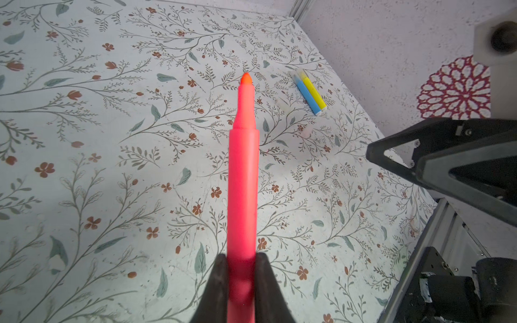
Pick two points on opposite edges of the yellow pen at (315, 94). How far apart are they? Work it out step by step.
Real size ≈ 13.6 cm
Edge pixels: (298, 68), (325, 110)
Size in the image = sqrt((325 - 298)^2 + (110 - 68)^2) = 50 px
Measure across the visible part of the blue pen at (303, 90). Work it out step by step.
Real size ≈ 14.0 cm
Edge pixels: (290, 70), (319, 115)
Size in the image = sqrt((319 - 290)^2 + (115 - 70)^2) = 54 px
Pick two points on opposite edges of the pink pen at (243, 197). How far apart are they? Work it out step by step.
Real size ≈ 1.4 cm
Edge pixels: (228, 197), (257, 198)
Size in the image = sqrt((257 - 228)^2 + (198 - 197)^2) = 29 px
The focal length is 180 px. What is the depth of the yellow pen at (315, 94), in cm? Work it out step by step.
Distance = focal length * real size / size in the image = 180 * 13.6 / 50 = 49.0 cm
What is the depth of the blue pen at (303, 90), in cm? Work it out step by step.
Distance = focal length * real size / size in the image = 180 * 14.0 / 54 = 46.7 cm
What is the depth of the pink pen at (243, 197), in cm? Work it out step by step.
Distance = focal length * real size / size in the image = 180 * 1.4 / 29 = 8.7 cm
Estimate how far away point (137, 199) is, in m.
0.227
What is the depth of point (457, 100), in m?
0.443
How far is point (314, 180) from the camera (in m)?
0.354
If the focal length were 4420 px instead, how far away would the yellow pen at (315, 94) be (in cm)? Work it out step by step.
Distance = focal length * real size / size in the image = 4420 * 13.6 / 50 = 1202.2 cm
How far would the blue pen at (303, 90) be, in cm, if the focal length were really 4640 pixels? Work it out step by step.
Distance = focal length * real size / size in the image = 4640 * 14.0 / 54 = 1203.0 cm
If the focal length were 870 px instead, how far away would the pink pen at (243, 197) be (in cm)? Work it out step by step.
Distance = focal length * real size / size in the image = 870 * 1.4 / 29 = 42.0 cm
